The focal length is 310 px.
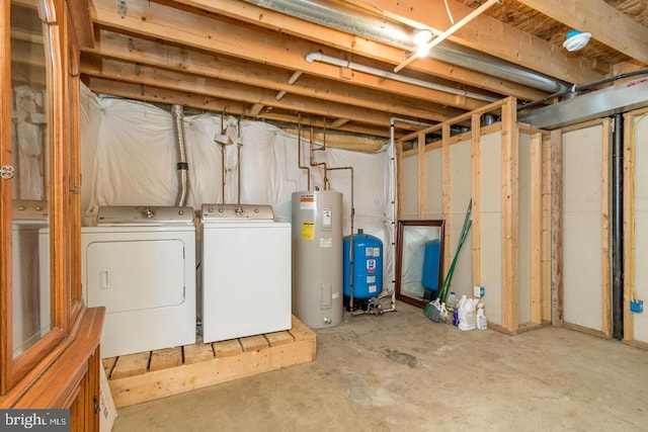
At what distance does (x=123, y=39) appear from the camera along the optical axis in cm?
228

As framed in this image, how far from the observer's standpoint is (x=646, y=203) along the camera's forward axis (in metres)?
2.71

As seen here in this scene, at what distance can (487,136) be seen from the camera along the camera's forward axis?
11.0 ft

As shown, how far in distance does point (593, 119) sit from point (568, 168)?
50cm

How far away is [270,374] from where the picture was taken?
229 cm

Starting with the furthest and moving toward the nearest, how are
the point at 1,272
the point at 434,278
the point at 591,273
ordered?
the point at 434,278, the point at 591,273, the point at 1,272

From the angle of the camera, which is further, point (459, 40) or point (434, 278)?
point (434, 278)

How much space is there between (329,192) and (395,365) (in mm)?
1760

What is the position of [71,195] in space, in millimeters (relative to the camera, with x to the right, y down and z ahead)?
(-1147, -92, 1394)

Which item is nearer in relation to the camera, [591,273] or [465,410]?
[465,410]

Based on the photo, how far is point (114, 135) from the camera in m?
3.01

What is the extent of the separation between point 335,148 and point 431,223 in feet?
5.35

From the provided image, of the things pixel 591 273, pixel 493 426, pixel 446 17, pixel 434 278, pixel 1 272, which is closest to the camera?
pixel 1 272

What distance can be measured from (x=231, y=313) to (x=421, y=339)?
180 centimetres

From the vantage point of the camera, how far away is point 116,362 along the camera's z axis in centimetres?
204

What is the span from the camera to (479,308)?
10.6ft

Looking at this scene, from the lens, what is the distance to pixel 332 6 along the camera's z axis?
1.89 m

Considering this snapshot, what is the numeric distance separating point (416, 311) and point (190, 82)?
3.56 metres

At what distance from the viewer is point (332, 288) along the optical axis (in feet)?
10.9

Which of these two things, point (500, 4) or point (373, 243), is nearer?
point (500, 4)

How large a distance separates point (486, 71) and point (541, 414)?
2.49 meters

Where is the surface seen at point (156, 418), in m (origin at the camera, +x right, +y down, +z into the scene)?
(-0.98, 1.19, 1.80)

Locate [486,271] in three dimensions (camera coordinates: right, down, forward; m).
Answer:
(1.76, 0.60, 3.33)
